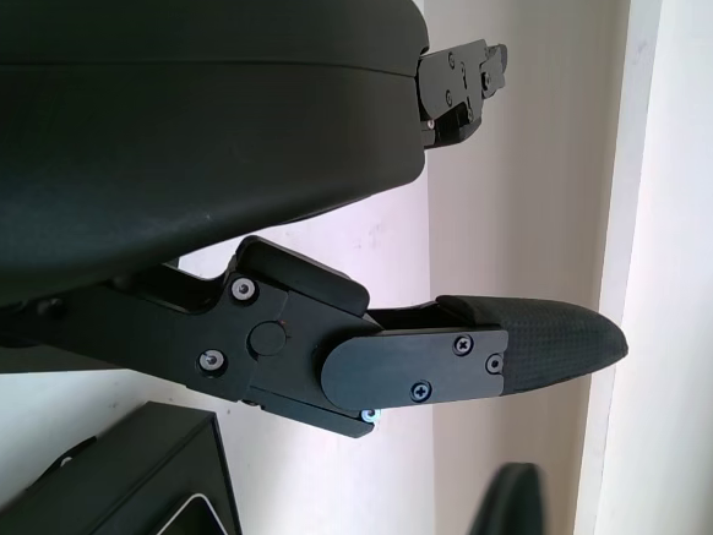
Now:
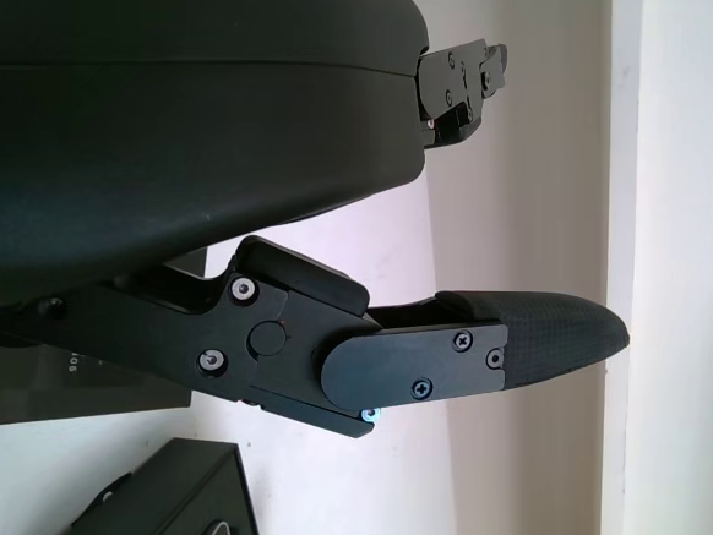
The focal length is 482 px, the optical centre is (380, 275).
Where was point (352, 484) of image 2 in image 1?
[333, 458]
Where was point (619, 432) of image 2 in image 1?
[603, 416]
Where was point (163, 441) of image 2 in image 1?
[133, 404]
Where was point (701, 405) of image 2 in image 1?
[684, 393]
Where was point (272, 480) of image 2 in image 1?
[251, 451]
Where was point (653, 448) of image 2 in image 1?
[634, 433]
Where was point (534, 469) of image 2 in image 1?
[515, 450]
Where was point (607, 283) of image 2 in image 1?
[602, 265]
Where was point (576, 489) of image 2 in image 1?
[555, 471]
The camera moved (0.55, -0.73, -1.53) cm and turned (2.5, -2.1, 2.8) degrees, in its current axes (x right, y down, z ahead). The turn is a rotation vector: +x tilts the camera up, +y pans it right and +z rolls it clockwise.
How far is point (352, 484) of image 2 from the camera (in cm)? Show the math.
Same point in image 1: (333, 458)
Lens distortion: small
Corrected for the turn = (333, 458) rotated by (-2.5, 2.1, -2.8) degrees = (360, 484)
Parallax in x = 360 − 352 = 8 px, too small to triangulate
Estimated depth ≈ 30.9 cm
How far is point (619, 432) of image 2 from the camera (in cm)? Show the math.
Same point in image 1: (603, 416)
Lens distortion: small
Corrected for the turn = (603, 416) rotated by (-2.5, 2.1, -2.8) degrees = (635, 430)
Parallax in x = 635 − 619 = 16 px
Pixels from centre = 635 − 380 = 255 px
Depth = (focal length × move right − pixels from centre × move ahead) / parallax = (482 × 0.55 − 255 × (-1.53)) / 16 = (265.1 − (-390.15)) / 16 = 655.25 / 16 = 41.0 cm
